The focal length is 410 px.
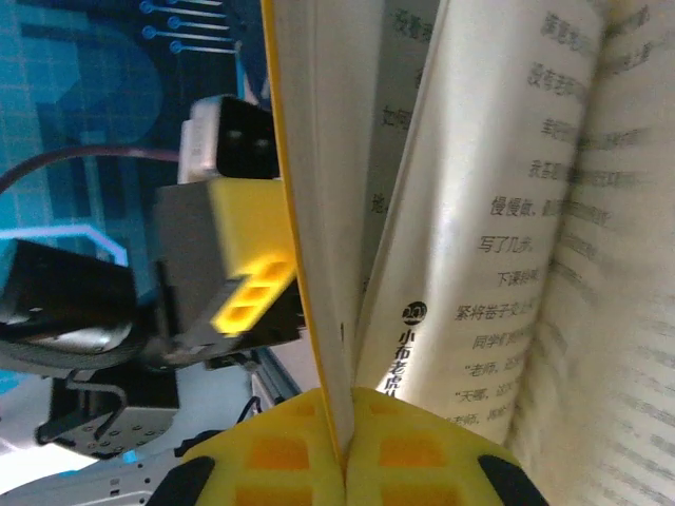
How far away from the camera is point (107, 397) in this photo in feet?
0.83

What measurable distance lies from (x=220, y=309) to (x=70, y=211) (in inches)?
25.36

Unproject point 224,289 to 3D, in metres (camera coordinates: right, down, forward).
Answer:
(-0.036, 0.010, 0.129)

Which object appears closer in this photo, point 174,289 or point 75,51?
point 174,289

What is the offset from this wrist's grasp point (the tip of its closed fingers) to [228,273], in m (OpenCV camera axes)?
(-0.035, -0.030, 0.033)

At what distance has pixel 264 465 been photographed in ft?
0.22

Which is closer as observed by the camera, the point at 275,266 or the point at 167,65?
the point at 275,266

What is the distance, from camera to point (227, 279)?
0.13 metres

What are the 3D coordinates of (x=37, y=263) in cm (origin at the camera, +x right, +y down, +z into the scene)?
(-14.8, 0.3, 20.0)

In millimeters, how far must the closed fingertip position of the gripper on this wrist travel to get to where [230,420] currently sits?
809

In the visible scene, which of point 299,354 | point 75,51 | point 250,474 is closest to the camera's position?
point 250,474

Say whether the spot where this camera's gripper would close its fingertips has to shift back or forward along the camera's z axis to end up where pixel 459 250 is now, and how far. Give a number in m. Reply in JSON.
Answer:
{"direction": "forward", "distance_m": 0.031}

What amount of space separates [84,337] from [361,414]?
190 millimetres

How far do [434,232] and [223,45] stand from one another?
2.318ft

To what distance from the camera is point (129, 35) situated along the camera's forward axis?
0.64m

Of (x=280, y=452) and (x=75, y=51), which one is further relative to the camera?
(x=75, y=51)

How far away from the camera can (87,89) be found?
2.055 feet

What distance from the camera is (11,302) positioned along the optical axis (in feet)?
0.61

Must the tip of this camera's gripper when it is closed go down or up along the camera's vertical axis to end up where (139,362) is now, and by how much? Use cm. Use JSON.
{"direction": "down", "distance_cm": 3.0}

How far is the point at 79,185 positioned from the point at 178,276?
0.62 m

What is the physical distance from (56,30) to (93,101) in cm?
10.4

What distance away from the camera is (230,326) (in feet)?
0.49

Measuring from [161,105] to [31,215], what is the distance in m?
0.26

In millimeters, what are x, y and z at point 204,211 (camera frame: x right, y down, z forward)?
(-44, -15, 134)

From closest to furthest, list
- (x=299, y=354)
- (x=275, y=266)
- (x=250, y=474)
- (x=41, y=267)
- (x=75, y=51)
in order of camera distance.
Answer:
(x=250, y=474)
(x=275, y=266)
(x=41, y=267)
(x=299, y=354)
(x=75, y=51)

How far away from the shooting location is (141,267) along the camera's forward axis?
0.70 metres

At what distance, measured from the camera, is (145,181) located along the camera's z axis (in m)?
0.68
